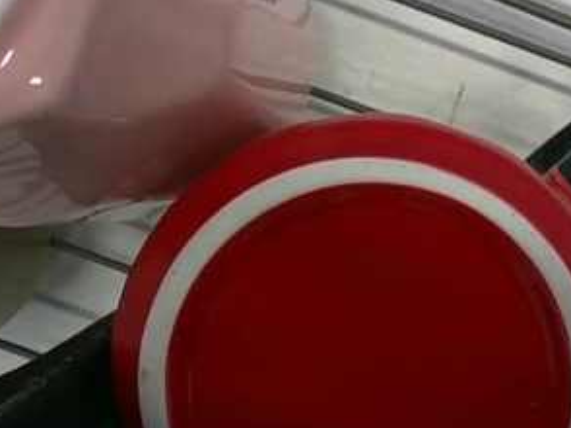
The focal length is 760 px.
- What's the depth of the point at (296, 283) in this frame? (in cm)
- 11.2 cm
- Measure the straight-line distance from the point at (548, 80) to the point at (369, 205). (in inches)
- 4.9 in
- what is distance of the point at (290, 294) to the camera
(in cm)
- 11.2 cm
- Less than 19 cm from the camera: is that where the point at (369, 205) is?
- yep
